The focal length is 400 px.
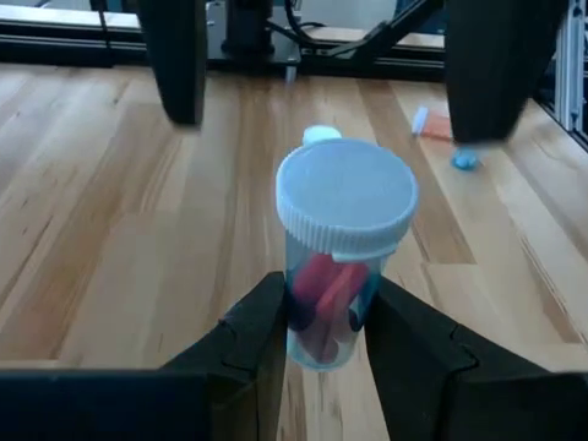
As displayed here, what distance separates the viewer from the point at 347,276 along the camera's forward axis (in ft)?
0.243

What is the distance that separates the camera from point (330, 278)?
75 mm

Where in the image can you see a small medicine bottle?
(330, 276)

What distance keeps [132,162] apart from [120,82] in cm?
15.7

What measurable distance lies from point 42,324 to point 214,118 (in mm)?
251

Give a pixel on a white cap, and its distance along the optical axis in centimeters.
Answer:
(346, 196), 7.0 centimeters

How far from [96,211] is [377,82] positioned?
0.364 meters

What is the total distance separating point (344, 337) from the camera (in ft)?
0.316

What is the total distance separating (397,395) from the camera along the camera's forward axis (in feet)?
0.261

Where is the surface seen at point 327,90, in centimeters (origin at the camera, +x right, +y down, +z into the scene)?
(4.0, -15.4, 47.0)

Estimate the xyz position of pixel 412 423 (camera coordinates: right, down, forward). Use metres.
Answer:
(0.022, 0.037, 0.072)

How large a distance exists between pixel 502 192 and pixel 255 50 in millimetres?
316

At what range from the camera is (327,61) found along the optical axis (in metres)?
0.489

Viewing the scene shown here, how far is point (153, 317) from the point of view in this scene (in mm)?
234

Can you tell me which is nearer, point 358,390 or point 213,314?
point 358,390

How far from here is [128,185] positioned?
1.043ft

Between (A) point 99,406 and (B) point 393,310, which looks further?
(B) point 393,310

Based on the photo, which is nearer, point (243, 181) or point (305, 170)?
point (305, 170)

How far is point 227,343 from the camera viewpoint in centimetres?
6.6
